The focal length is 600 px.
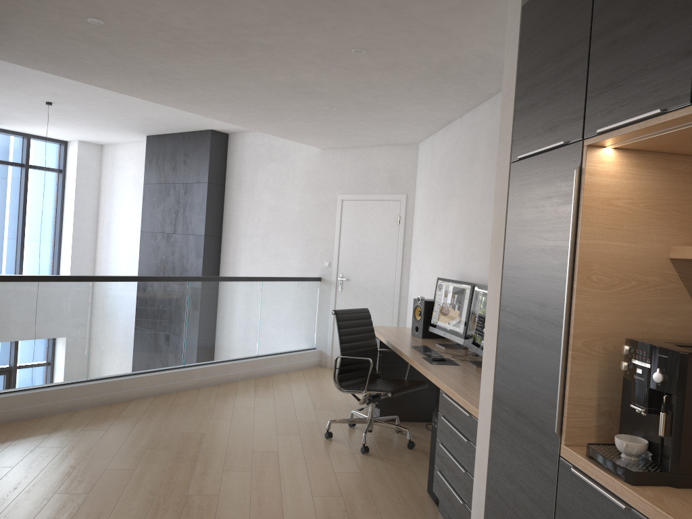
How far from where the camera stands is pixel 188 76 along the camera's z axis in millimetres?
4573

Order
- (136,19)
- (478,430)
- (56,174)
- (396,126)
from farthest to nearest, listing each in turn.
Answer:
1. (56,174)
2. (396,126)
3. (136,19)
4. (478,430)

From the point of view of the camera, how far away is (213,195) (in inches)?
331

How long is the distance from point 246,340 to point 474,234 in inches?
117

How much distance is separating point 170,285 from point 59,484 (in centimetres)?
248

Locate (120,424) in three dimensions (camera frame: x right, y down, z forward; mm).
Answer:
(-1738, 1274, 4620)

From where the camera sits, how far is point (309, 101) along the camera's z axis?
5.07m

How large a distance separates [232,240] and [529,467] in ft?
21.8

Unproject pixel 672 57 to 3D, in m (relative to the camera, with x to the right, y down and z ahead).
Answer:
(0.88, -0.55, 1.62)

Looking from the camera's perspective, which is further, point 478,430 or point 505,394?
point 478,430

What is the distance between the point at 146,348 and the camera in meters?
5.52

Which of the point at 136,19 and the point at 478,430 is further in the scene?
the point at 136,19

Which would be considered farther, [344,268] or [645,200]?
[344,268]

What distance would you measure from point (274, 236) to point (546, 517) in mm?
6182

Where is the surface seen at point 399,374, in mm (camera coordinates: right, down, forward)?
(461, 1002, 5213)

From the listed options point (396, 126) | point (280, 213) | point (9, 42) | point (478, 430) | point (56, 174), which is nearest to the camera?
point (478, 430)

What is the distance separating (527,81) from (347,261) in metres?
4.82

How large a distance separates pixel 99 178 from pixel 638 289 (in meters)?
10.1

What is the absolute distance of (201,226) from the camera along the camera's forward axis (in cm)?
837

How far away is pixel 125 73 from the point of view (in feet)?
15.2

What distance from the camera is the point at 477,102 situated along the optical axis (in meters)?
4.74

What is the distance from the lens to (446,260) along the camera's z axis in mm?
5417

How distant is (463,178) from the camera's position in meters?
5.11
